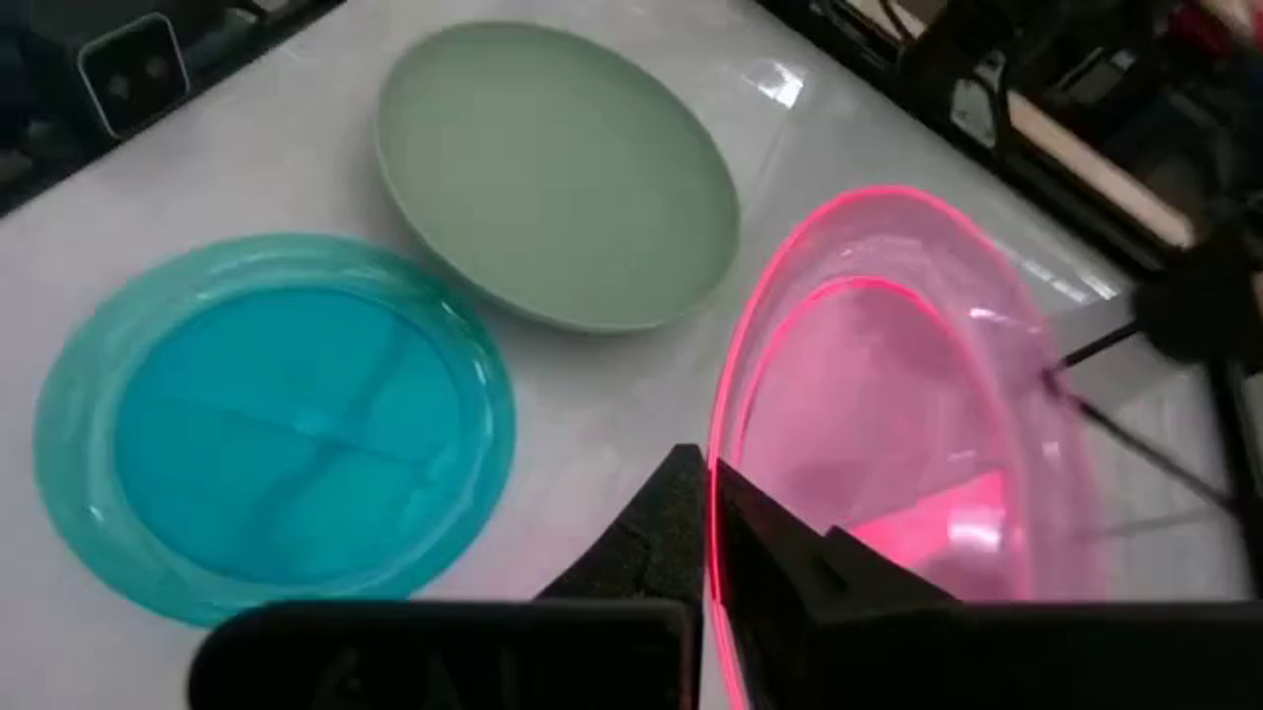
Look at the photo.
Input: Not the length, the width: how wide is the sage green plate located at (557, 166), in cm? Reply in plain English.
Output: The physical width of the sage green plate located at (557, 166) comes out to 18.8cm.
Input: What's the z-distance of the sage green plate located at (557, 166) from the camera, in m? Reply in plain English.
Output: The estimated depth of the sage green plate located at (557, 166) from the camera is 0.358m.
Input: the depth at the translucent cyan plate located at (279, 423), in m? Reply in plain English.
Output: From the lens, the translucent cyan plate located at (279, 423) is about 0.239m away.
